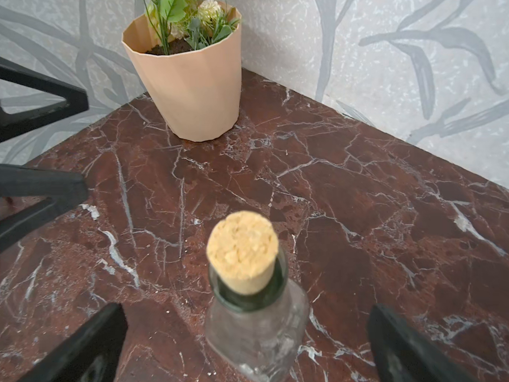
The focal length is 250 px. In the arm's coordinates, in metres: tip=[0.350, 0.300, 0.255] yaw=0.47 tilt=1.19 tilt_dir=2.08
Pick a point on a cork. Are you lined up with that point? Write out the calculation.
Cork: pixel (241, 250)
Where the gripper would land, going straight down: (245, 313)
Offset right in the picture ~ 0.001 m
Offset up in the picture ~ 0.009 m
Picture right, in the arm's axes = (cos(yaw), sin(yaw)) = (cos(0.47), sin(0.47)) = (0.892, 0.453)
Picture up, in the arm's axes = (-sin(yaw), cos(yaw)) = (-0.453, 0.892)
Move = offset right * picture right + offset up * picture up = 0.001 * (0.892, 0.453) + 0.009 * (-0.453, 0.892) = (-0.003, 0.008) m
Goal = tip + move = (0.350, 0.300) + (-0.003, 0.008) = (0.347, 0.308) m
Length of the move = sqrt((-0.003)**2 + 0.008**2) = 0.009 m
Lined up (within 0.02 m)? 0.009 < 0.02, so yes
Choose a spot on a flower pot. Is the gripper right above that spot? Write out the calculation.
Flower pot: pixel (192, 82)
Where the gripper would land, going straight down: (245, 313)
Offset right in the picture ~ -0.092 m
Offset up in the picture ~ 0.328 m
Picture right, in the arm's axes = (cos(yaw), sin(yaw)) = (cos(0.47), sin(0.47)) = (0.892, 0.453)
Picture up, in the arm's axes = (-sin(yaw), cos(yaw)) = (-0.453, 0.892)
Move = offset right * picture right + offset up * picture up = -0.092 * (0.892, 0.453) + 0.328 * (-0.453, 0.892) = (-0.231, 0.251) m
Goal = tip + move = (0.350, 0.300) + (-0.231, 0.251) = (0.119, 0.551) m
Length of the move = sqrt((-0.231)**2 + 0.251**2) = 0.341 m
Lined up (within 0.02 m)? 0.341 >= 0.02, so no
